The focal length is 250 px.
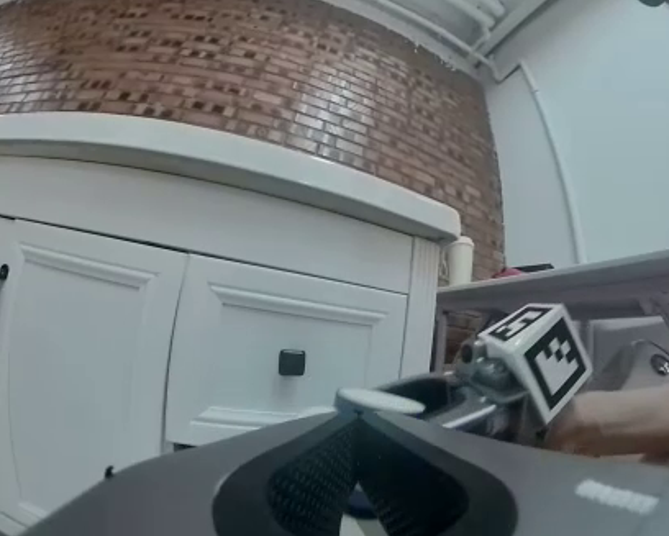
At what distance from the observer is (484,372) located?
0.446 ft

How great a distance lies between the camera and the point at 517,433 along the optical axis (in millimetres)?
114

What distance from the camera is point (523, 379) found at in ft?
0.391

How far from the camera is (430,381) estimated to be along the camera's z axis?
0.576ft

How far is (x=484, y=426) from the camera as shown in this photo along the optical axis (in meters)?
0.115
